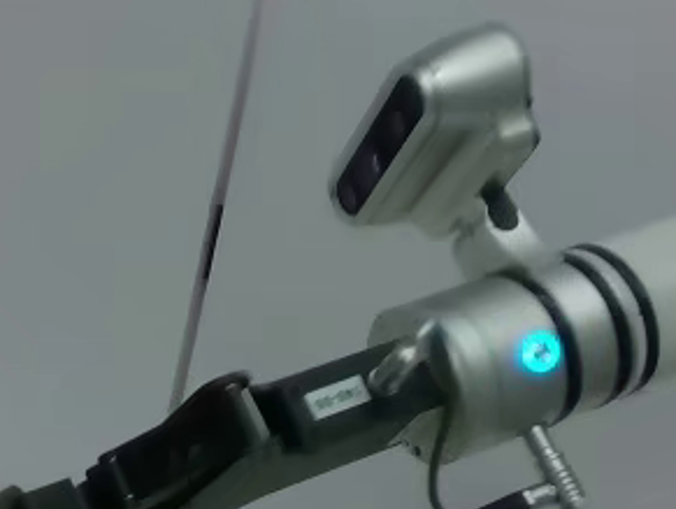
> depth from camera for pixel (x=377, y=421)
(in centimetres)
48.5cm
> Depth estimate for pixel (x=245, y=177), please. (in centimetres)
79.3cm
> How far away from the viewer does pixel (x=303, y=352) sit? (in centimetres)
78.9cm
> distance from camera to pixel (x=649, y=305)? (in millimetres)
513mm
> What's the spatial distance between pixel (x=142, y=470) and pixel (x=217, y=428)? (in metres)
0.036m
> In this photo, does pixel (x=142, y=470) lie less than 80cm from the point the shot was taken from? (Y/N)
Y
